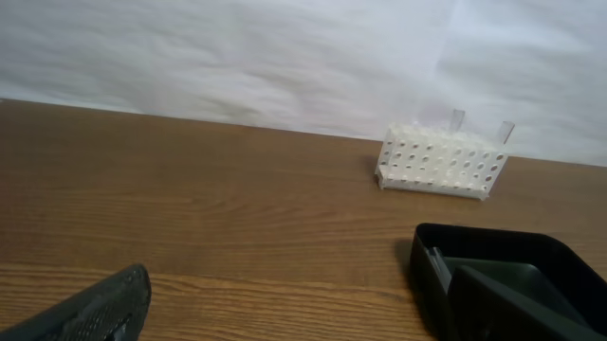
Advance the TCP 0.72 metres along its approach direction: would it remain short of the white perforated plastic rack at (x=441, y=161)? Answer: no
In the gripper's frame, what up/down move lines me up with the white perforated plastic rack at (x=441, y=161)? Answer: 0.117 metres down
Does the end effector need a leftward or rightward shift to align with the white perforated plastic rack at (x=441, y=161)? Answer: right
